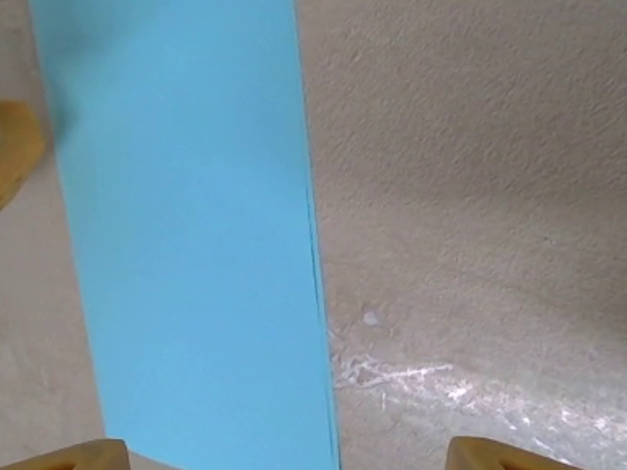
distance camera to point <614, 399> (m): 0.114
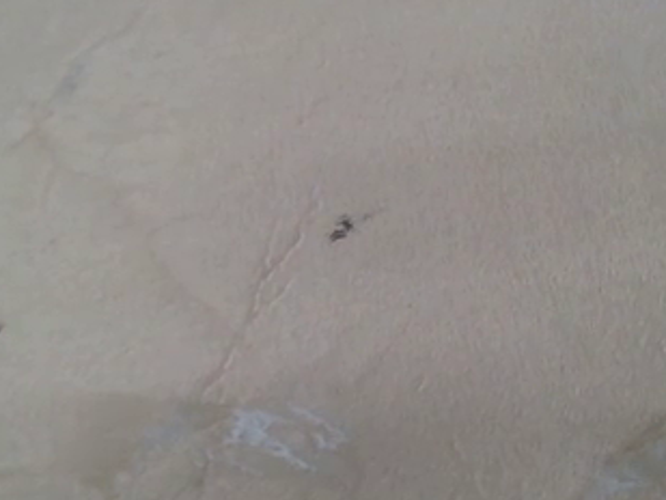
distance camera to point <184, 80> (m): 0.245
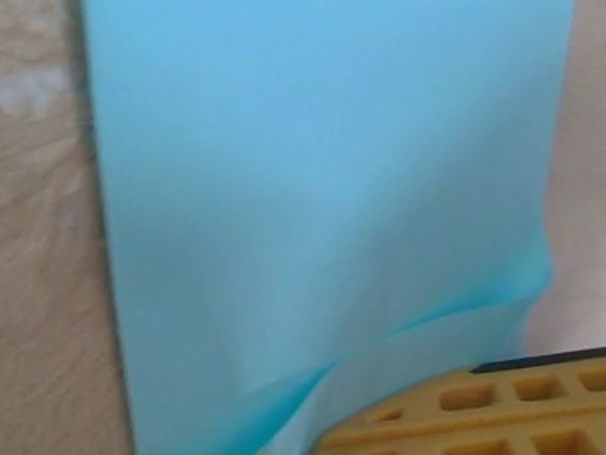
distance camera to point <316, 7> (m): 0.082
